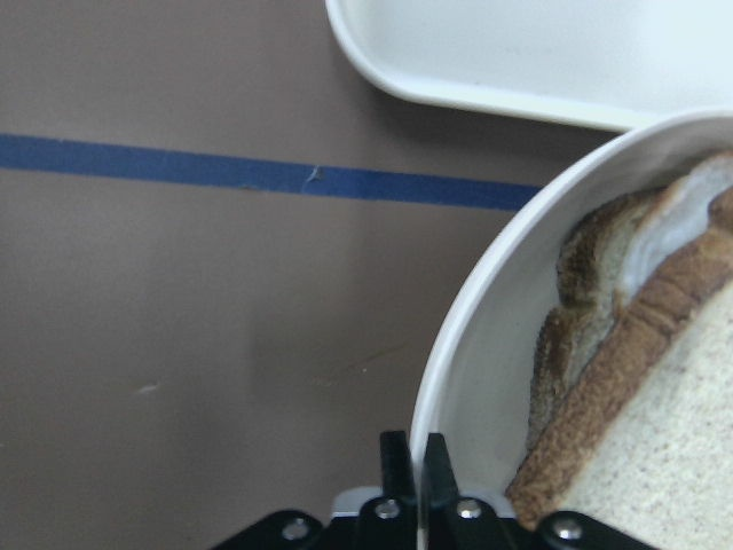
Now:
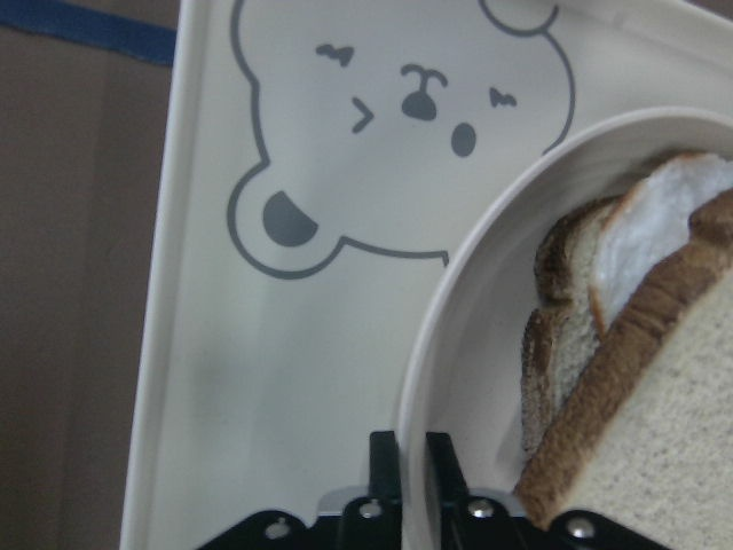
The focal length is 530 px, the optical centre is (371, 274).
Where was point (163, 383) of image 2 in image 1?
out of view
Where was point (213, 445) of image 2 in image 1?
out of view
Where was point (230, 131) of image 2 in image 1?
out of view
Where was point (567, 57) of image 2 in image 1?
out of view
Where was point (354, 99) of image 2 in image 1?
out of view
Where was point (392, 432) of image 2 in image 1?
on the gripper
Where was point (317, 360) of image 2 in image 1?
out of view
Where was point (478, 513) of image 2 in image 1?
on the gripper
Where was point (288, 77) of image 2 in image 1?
out of view
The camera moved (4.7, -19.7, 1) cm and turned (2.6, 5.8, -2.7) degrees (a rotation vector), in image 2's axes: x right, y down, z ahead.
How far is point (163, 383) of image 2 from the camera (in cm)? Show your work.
In image 1: out of view, so can't triangulate
Estimated depth ≈ 15.2 cm
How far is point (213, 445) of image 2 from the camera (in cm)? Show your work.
In image 1: out of view, so can't triangulate
Estimated depth ≈ 16.1 cm
